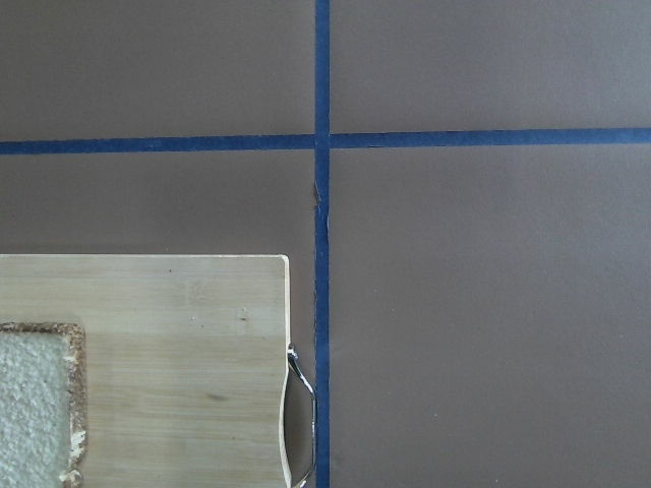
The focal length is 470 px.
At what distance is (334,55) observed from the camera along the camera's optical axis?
0.33m

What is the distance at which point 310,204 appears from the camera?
0.33m

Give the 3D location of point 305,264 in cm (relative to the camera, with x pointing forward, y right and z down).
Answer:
(33.4, -1.5, 1.6)

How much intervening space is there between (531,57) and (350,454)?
0.30m

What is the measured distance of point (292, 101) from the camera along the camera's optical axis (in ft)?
1.09

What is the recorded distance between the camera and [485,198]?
32.3 centimetres

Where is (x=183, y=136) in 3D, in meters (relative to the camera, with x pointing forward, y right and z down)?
(0.339, -0.103, -0.076)

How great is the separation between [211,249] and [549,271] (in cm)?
23.7

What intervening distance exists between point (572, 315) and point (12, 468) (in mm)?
414

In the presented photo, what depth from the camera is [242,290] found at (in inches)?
12.74

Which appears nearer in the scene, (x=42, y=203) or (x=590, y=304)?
(x=590, y=304)

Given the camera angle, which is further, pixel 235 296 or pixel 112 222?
pixel 112 222

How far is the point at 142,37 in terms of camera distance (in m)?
0.34

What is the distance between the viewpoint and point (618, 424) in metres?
0.32

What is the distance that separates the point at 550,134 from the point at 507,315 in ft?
0.41

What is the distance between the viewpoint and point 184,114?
1.108ft

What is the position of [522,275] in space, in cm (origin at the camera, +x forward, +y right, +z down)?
(32.3, 13.4, 2.2)

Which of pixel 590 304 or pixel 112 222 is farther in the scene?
pixel 112 222

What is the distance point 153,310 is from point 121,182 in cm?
9.7

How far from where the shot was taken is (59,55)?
1.129 ft

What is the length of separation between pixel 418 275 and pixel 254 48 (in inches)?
7.75
